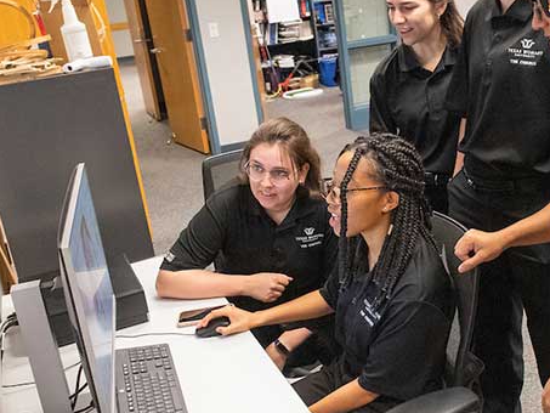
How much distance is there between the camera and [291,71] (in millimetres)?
9057

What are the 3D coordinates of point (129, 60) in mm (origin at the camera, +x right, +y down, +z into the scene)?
(-2825, -2893, 13857)

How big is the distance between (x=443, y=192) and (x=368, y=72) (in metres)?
4.71

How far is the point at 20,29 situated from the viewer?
12.0ft

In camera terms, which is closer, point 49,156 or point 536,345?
point 536,345

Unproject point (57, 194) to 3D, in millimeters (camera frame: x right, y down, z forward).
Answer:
(-655, -36, 2181)

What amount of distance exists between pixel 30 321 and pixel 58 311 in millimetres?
427

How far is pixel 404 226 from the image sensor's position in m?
1.54

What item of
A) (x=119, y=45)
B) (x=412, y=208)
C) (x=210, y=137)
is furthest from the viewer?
(x=119, y=45)

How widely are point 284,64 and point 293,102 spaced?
3.51ft

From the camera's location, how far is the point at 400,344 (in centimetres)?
144

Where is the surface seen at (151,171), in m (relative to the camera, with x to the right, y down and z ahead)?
(-1.04, -0.30, 6.00)

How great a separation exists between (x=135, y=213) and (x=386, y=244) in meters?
1.04

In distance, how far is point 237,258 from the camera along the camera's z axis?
205cm

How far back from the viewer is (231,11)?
5.98 metres

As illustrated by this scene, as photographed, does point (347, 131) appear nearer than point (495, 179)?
No

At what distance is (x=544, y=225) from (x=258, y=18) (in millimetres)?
7673

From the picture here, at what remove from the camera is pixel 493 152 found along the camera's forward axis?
5.49 ft

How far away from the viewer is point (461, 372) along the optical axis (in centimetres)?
146

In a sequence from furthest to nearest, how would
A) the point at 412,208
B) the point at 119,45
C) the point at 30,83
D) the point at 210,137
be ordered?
the point at 119,45
the point at 210,137
the point at 30,83
the point at 412,208

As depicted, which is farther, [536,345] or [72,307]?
[536,345]

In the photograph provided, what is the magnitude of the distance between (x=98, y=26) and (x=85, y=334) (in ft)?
8.35

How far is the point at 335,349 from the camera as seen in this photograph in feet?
6.31
